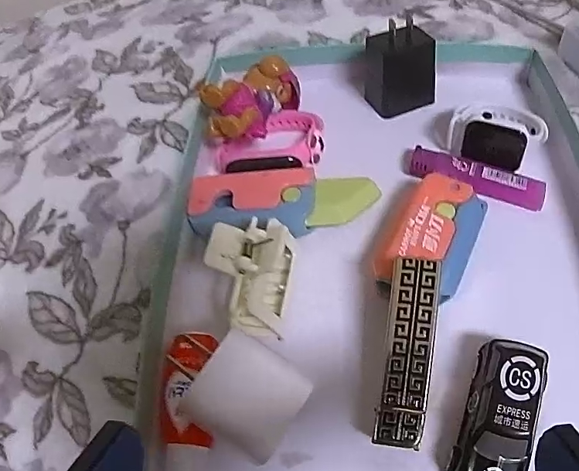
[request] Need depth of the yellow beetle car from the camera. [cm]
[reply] This photo doesn't show any yellow beetle car.
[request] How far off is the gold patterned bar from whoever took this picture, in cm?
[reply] 18.6 centimeters
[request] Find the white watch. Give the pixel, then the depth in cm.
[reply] [493, 136], 24.8 centimeters
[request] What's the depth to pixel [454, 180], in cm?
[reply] 23.7 centimeters
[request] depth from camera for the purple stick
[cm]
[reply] 25.1 centimeters
